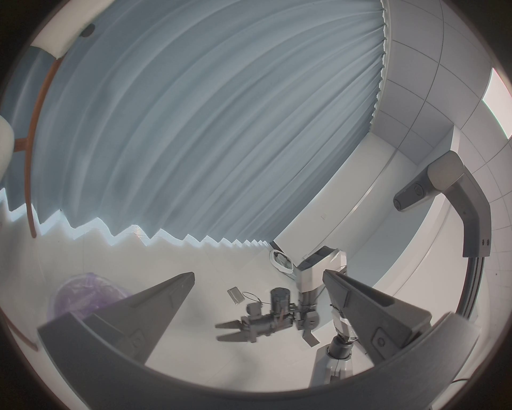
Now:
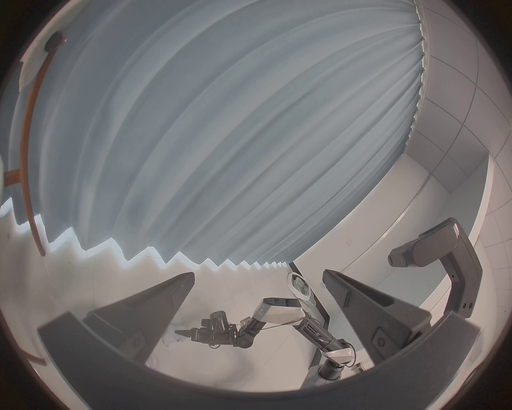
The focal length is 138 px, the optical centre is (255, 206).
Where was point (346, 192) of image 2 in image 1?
[312, 166]
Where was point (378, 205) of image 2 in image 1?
[347, 180]
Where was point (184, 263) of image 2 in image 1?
[167, 239]
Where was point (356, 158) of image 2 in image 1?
[316, 133]
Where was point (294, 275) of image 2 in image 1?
[275, 253]
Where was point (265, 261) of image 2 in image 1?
[245, 238]
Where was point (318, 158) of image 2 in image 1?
[278, 131]
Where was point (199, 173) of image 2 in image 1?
[176, 146]
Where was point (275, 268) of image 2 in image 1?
[257, 246]
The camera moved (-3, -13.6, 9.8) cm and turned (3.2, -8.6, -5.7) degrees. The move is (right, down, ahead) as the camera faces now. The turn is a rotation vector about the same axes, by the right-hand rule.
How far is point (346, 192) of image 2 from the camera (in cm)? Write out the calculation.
In image 1: (312, 166)
Lens distortion: too large to triangulate
Depth by eye ≈ 112.6 cm
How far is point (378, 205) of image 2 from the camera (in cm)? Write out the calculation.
In image 1: (347, 180)
Lens distortion: too large to triangulate
Depth by eye ≈ 157.9 cm
